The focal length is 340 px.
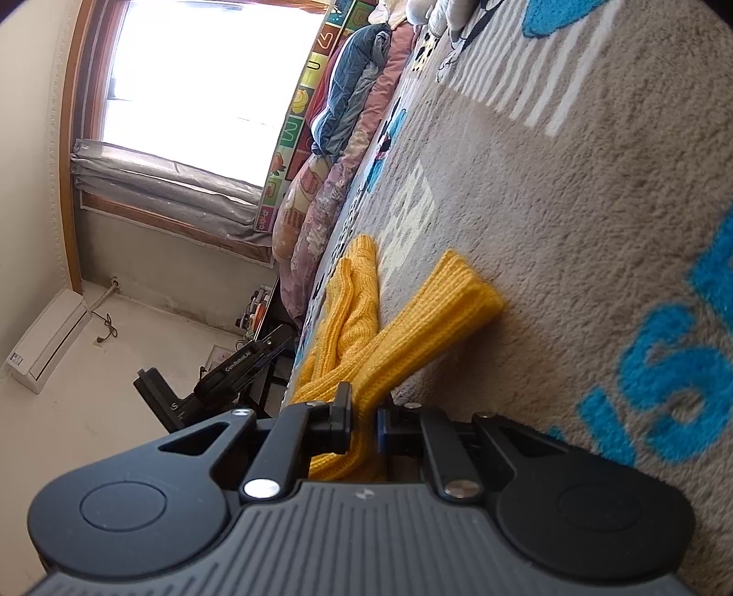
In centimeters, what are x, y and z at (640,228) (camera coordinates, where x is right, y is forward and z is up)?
(6.6, 5.9, 1.9)

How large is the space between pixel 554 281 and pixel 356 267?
258mm

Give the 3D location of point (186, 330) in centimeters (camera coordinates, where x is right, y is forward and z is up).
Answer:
(-134.6, 237.0, -16.0)

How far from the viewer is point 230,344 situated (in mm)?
2445

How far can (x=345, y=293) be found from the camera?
0.294 metres

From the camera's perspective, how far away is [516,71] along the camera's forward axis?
143mm

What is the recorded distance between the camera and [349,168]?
117.0 cm

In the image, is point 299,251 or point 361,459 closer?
point 361,459

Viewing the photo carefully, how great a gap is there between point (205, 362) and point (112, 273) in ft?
3.643

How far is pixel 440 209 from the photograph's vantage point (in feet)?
0.701

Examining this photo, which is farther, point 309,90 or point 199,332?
point 199,332

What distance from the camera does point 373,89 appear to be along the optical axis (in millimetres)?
1011

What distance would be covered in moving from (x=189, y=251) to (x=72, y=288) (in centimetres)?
119.4

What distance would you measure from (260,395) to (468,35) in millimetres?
2285

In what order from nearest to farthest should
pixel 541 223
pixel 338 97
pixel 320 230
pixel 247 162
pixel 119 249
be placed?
1. pixel 541 223
2. pixel 338 97
3. pixel 320 230
4. pixel 247 162
5. pixel 119 249

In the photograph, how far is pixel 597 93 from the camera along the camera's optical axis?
7.8 cm

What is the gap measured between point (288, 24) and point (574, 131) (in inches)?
71.30

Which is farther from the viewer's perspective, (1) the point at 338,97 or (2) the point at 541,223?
(1) the point at 338,97

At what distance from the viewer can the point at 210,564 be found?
3.6 centimetres

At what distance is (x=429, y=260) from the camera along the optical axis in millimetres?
203

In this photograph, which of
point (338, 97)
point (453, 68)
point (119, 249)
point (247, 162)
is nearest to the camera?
point (453, 68)

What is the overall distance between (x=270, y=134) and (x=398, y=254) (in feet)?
5.451

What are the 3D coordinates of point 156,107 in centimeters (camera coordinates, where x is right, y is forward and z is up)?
(-119.3, 145.7, 117.0)
